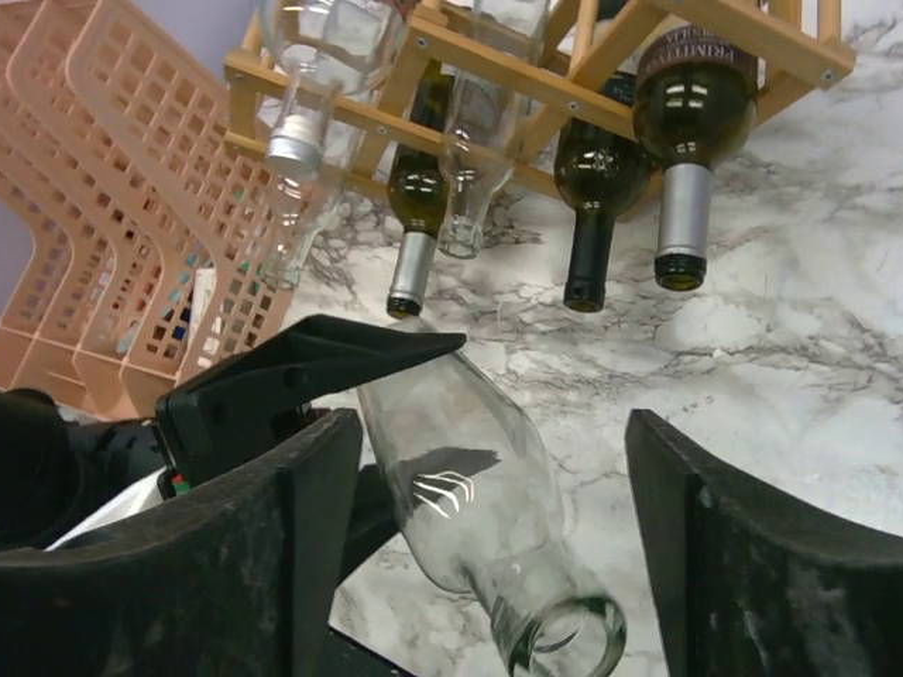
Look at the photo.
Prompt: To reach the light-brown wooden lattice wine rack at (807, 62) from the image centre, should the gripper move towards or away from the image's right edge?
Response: towards

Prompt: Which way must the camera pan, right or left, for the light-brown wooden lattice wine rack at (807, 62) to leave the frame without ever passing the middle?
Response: left

